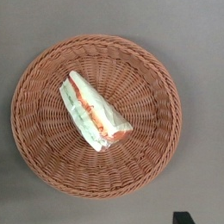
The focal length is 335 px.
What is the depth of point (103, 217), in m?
0.67
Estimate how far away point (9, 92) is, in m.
0.61
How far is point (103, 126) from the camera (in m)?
0.51
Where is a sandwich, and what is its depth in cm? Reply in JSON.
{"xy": [94, 111], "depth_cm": 52.7}
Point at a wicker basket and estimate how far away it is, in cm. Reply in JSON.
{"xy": [35, 144], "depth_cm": 59.9}
